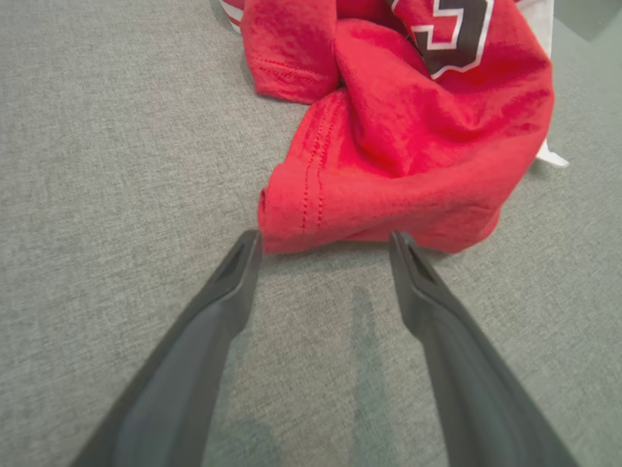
Which is nearer in depth, pixel 253,94 or pixel 405,406?
Answer:
pixel 405,406
If you measured from the camera, would pixel 235,261 or pixel 583,212 be closer?
Answer:
pixel 235,261
In this picture, how far from the camera is pixel 361,161, in centimeters? Leave out the unit.
Answer:
15.8
How far into the scene is pixel 131,359, counting from the camera, in centimeters? Leave out the unit.
Answer:
10.3
Tell me the distance between the camera and pixel 23,362. I need it in centimeters. Leave out the unit.
Answer:
9.6
